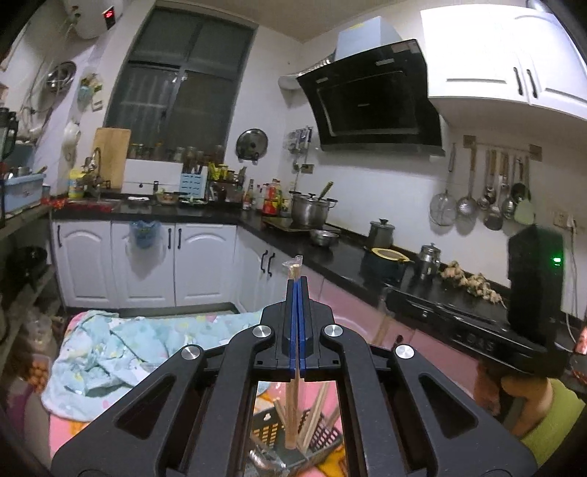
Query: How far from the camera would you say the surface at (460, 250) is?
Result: 85.2 cm
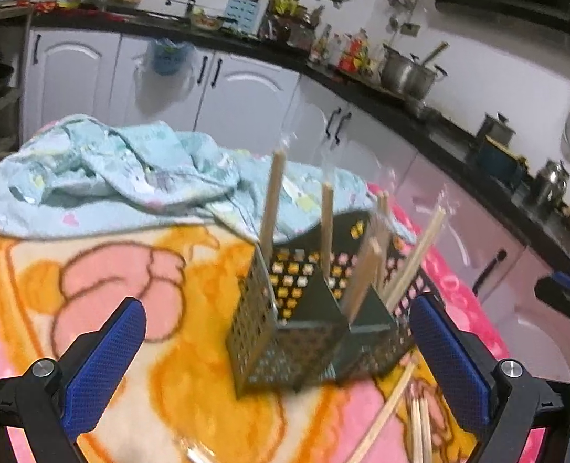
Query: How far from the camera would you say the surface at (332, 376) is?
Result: 29.0 cm
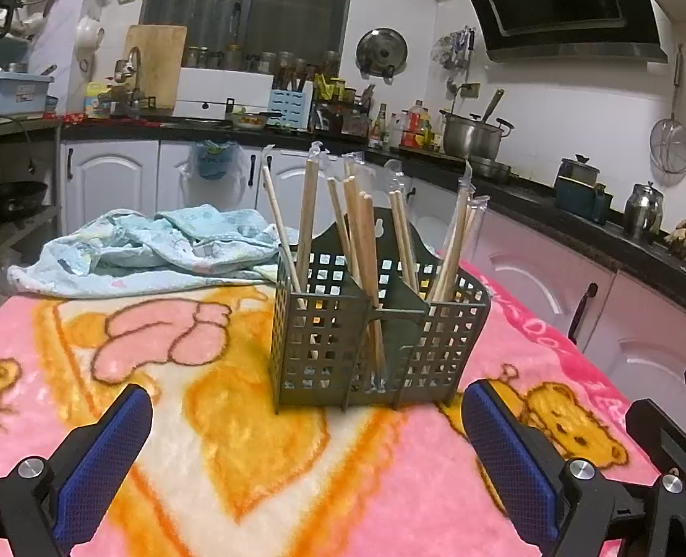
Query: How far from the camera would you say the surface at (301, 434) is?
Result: 28.1 cm
